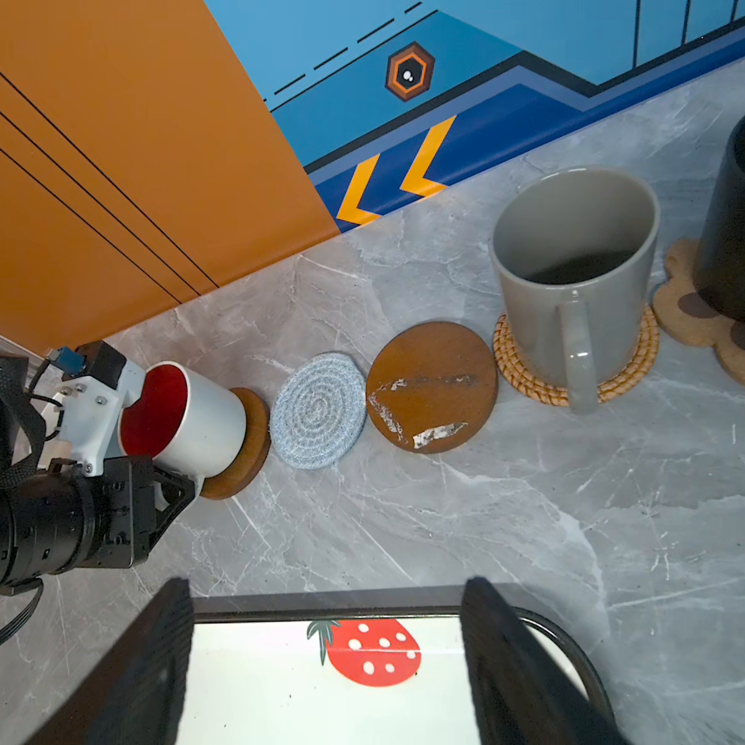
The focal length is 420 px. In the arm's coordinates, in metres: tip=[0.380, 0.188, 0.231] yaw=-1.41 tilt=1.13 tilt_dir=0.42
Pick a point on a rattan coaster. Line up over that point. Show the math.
Rattan coaster: pixel (634, 368)
Where the gripper would land: (501, 635)
Offset right in the image ≈ 0.120 m
Offset up in the image ≈ 0.141 m
Image right, in the arm's axes = (cos(yaw), sin(yaw)) = (cos(-1.41), sin(-1.41)) = (0.160, -0.987)
Image up, in the arm's axes = (-sin(yaw), cos(yaw)) = (0.987, 0.160)
Move = offset right × image right + offset up × image up = 0.120 × (0.160, -0.987) + 0.141 × (0.987, 0.160) = (0.158, -0.096) m
New position = tip + move = (0.380, 0.188) + (0.158, -0.096) = (0.538, 0.092) m
Distance to move = √(0.158² + (-0.096)²) = 0.185 m
Lined up already (within 0.02 m)? 0.185 ≥ 0.02, so no
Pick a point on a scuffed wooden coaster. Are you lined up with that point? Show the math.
Scuffed wooden coaster: pixel (431, 387)
Where the gripper would land: (501, 635)
Offset right in the image ≈ -0.015 m
Offset up in the image ≈ 0.163 m
Image right, in the arm's axes = (cos(yaw), sin(yaw)) = (cos(-1.41), sin(-1.41)) = (0.160, -0.987)
Image up, in the arm's axes = (-sin(yaw), cos(yaw)) = (0.987, 0.160)
Move = offset right × image right + offset up × image up = -0.015 × (0.160, -0.987) + 0.163 × (0.987, 0.160) = (0.158, 0.041) m
New position = tip + move = (0.380, 0.188) + (0.158, 0.041) = (0.538, 0.229) m
Distance to move = √(0.158² + 0.041²) = 0.163 m
Lined up (within 0.02 m)? 0.163 ≥ 0.02, so no
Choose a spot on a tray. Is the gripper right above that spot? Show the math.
Tray: pixel (266, 677)
Where the gripper would land: (501, 635)
Offset right in the image ≈ -0.168 m
Offset up in the image ≈ -0.019 m
Image right, in the arm's axes = (cos(yaw), sin(yaw)) = (cos(-1.41), sin(-1.41)) = (0.160, -0.987)
Image up, in the arm's axes = (-sin(yaw), cos(yaw)) = (0.987, 0.160)
Move = offset right × image right + offset up × image up = -0.168 × (0.160, -0.987) + (-0.019) × (0.987, 0.160) = (-0.046, 0.163) m
New position = tip + move = (0.380, 0.188) + (-0.046, 0.163) = (0.334, 0.351) m
Distance to move = √((-0.046)² + 0.163²) = 0.169 m
Lined up (within 0.02 m)? 0.169 ≥ 0.02, so no
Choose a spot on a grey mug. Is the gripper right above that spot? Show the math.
Grey mug: pixel (577, 258)
Where the gripper would land: (501, 635)
Offset right in the image ≈ 0.103 m
Offset up in the image ≈ 0.192 m
Image right, in the arm's axes = (cos(yaw), sin(yaw)) = (cos(-1.41), sin(-1.41)) = (0.160, -0.987)
Image up, in the arm's axes = (-sin(yaw), cos(yaw)) = (0.987, 0.160)
Move = offset right × image right + offset up × image up = 0.103 × (0.160, -0.987) + 0.192 × (0.987, 0.160) = (0.206, -0.071) m
New position = tip + move = (0.380, 0.188) + (0.206, -0.071) = (0.586, 0.117) m
Distance to move = √(0.206² + (-0.071)²) = 0.218 m
Lined up (within 0.02 m)? 0.218 ≥ 0.02, so no
